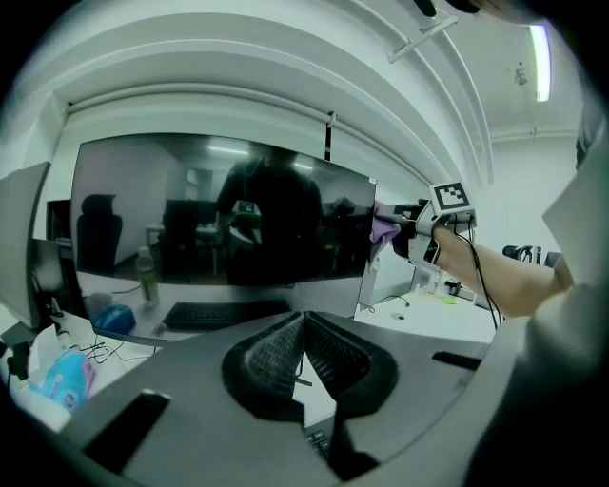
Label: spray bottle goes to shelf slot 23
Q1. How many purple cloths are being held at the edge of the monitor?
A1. One.

Q2. Compute the depth of point [216, 299] in camera coordinates. Use m. Just the number.
A2. 0.210

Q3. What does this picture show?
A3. A fisheye view of a white-walled office where someone wearing a device with a square black-and-white marker holds a purple cloth at the edge of a large dark monitor, with black gripper jaws in the foreground.

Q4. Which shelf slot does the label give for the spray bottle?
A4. The label gives shelf slot 23.

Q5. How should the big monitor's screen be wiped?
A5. Gently, with a soft cloth.

Q6. Please report the distance between the lens and point [343, 183]. Use m. Just the number.
A6. 0.283

Q7. Answer this for the image: the cloth at [385, 229] closer to the camera than point [430, 321]?
A7. Yes

